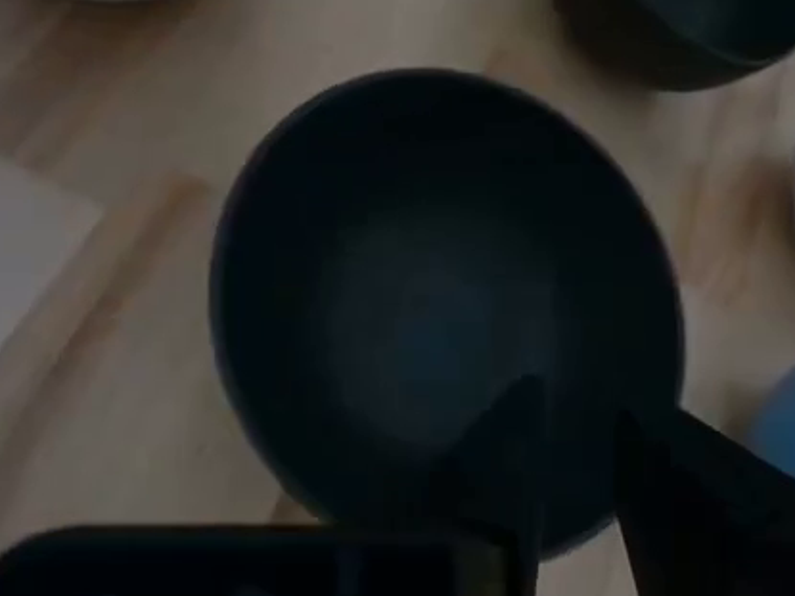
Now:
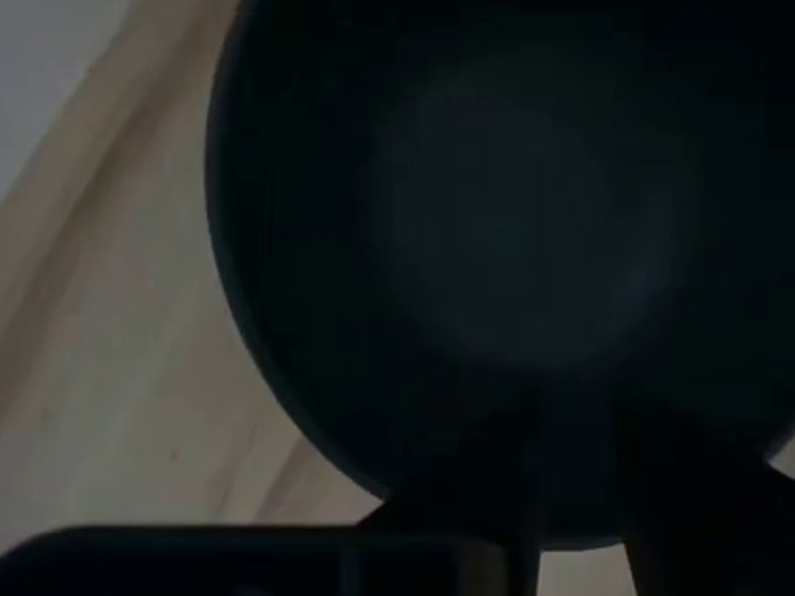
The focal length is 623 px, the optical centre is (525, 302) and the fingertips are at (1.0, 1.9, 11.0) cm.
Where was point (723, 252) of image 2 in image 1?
[585, 345]
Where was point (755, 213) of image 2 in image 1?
[603, 314]
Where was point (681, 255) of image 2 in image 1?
[555, 353]
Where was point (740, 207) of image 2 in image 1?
[592, 311]
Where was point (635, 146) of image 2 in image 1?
[510, 278]
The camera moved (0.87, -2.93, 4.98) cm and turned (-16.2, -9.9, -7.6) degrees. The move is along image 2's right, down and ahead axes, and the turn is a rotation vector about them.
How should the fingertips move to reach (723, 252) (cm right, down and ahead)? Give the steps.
Same point in image 1: (585, 345)
Lens distortion: small
With the camera's turn undone = (585, 345) rotated by (16.2, 9.9, 7.6) degrees = (705, 181)
Shift in y = 181 - 252 = -71 px
Pixels from centre = 181 - 302 = -121 px
Depth = (focal length × move down - pixels from centre × move ahead) / shift = (623 × (-2.93) - (-121) × 4.98) / (-71) = (-1825.39 - (-602.58)) / (-71) = -1222.81 / (-71) = 17.2 cm
Right of the camera = (x - centre x) × depth / focal length = (723 - 525) × 17.2 / 623 = 5.5 cm
Down from the camera = (y - centre y) × depth / focal length = (252 - 302) × 17.2 / 623 = -1.4 cm
From the fingertips = (right, down, depth) - fingertips = (5.5, -1.4, 17.2) - (1.0, 1.9, 11.0) = (4.5, -3.3, 6.2) cm
Is that point where the fingertips would close? no
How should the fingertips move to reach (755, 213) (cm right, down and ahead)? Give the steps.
Same point in image 1: (603, 314)
Lens distortion: small
With the camera's turn undone = (603, 314) rotated by (16.2, 9.9, 7.6) degrees = (731, 150)
Shift in y = 150 - 213 = -63 px
Pixels from centre = 150 - 302 = -152 px
Depth = (focal length × move down - pixels from centre × move ahead) / shift = (623 × (-2.93) - (-152) × 4.98) / (-63) = (-1825.39 - (-756.96)) / (-63) = -1068.43 / (-63) = 17.0 cm
Right of the camera = (x - centre x) × depth / focal length = (755 - 525) × 17.0 / 623 = 6.3 cm
Down from the camera = (y - centre y) × depth / focal length = (213 - 302) × 17.0 / 623 = -2.4 cm
From the fingertips = (right, down, depth) - fingertips = (6.3, -2.4, 17.0) - (1.0, 1.9, 11.0) = (5.3, -4.3, 6.0) cm
Is that point where the fingertips would close? no
